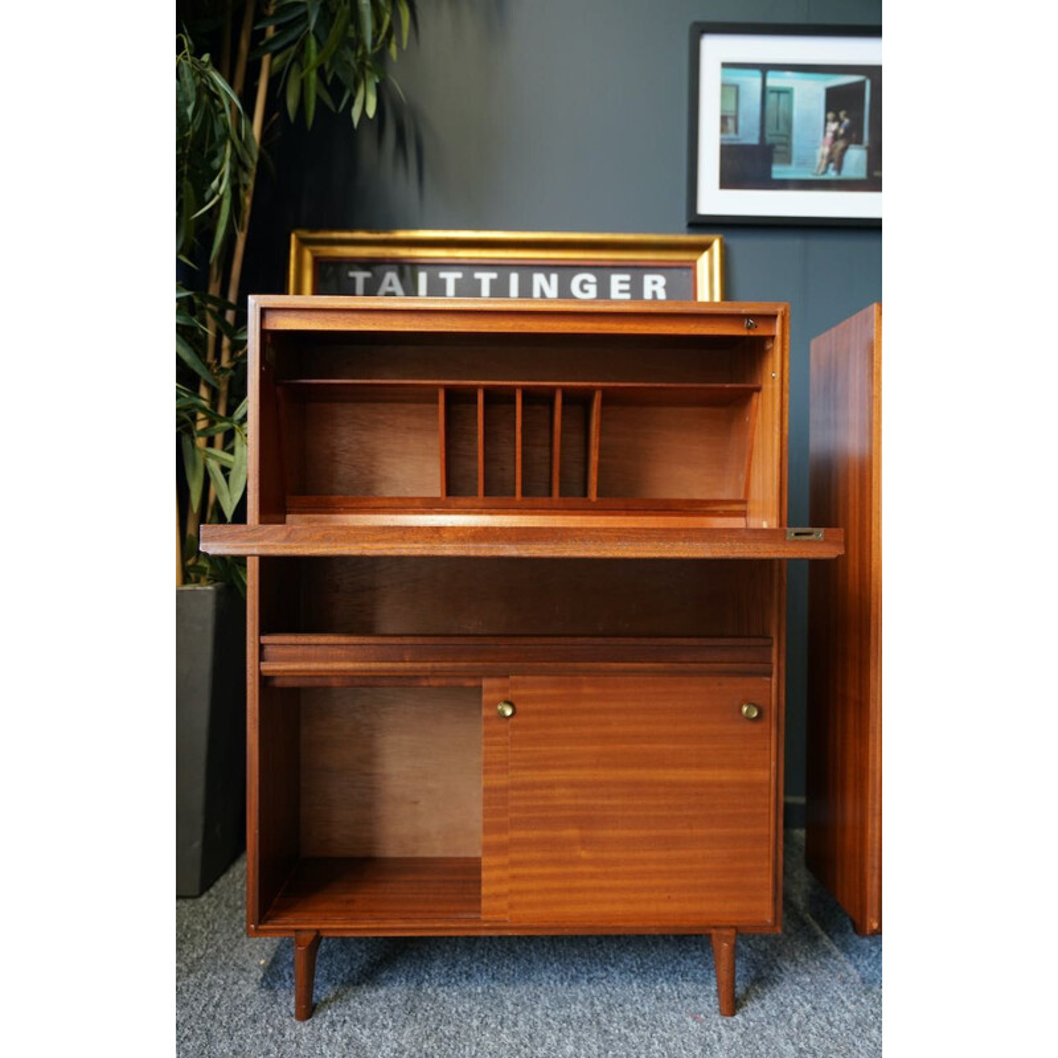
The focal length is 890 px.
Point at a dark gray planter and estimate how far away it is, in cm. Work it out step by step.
Location: (208, 733)
Endpoints: (200, 894), (213, 585)
Size in pixels = √((213 - 200)² + (894 - 585)²) = 309 px
True size ≈ 49.6 cm
Distance from the camera = focal length · true size / size in pixels = 890 · 49.6 / 309 = 142.9 cm
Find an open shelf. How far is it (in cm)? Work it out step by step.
Location: (529, 541)
Endpoints: (201, 536), (841, 541)
Size in pixels = √((841 - 201)² + (541 - 536)²) = 640 px
True size ≈ 75.9 cm
Distance from the camera = focal length · true size / size in pixels = 890 · 75.9 / 640 = 105.5 cm
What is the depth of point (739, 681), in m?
1.209
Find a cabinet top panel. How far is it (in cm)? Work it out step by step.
Location: (516, 315)
Endpoints: (250, 311), (786, 315)
Size in pixels = √((786 - 250)² + (315 - 311)²) = 536 px
True size ≈ 73.9 cm
Distance from the camera = focal length · true size / size in pixels = 890 · 73.9 / 536 = 122.7 cm
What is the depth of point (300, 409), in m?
1.394
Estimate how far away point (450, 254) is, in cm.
155.2
